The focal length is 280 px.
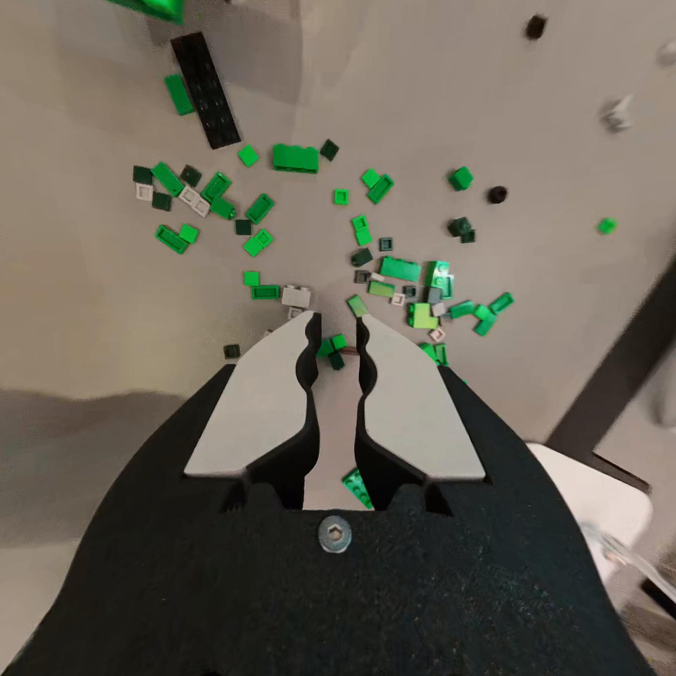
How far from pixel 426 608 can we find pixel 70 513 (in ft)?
0.815

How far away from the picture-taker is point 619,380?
0.724 feet

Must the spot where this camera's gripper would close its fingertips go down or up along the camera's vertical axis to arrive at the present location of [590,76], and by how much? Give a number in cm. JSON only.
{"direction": "up", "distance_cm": 14.8}

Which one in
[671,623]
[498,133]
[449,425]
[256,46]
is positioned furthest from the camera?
[671,623]

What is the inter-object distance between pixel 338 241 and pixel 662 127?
8.84 inches

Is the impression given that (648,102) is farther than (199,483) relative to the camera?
Yes

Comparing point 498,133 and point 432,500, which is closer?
point 432,500

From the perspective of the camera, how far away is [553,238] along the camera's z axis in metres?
0.190

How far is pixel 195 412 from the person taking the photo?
3.02 inches

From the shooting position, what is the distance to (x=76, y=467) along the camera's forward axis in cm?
17.9

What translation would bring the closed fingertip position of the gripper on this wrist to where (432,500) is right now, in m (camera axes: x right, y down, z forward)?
(0.021, 0.045, -0.081)

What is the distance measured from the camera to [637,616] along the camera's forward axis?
1.446 meters

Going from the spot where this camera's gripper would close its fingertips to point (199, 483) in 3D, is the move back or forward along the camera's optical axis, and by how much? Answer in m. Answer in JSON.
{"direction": "back", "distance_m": 0.083}

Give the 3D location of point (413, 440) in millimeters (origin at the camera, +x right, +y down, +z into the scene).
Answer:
(18, 25, 70)

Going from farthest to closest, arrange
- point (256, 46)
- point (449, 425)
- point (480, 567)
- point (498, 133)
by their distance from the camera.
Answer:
point (498, 133) > point (256, 46) > point (449, 425) > point (480, 567)

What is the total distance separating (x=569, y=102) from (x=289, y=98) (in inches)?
6.65

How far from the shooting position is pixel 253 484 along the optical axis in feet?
0.197

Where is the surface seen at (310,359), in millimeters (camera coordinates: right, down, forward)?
(-10, 8, 106)

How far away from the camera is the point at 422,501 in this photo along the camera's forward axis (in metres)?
0.057

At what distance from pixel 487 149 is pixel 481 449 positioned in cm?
18.5

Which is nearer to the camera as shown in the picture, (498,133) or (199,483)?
(199,483)

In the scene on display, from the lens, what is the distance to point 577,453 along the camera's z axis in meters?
0.230

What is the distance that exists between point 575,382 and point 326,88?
26.0 cm

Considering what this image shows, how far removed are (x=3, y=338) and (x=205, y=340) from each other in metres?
0.107

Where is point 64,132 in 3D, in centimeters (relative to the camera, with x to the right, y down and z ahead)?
(-13.8, -10.3, 14.3)

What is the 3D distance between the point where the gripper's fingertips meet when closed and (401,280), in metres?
0.062

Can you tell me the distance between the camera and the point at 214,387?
85mm
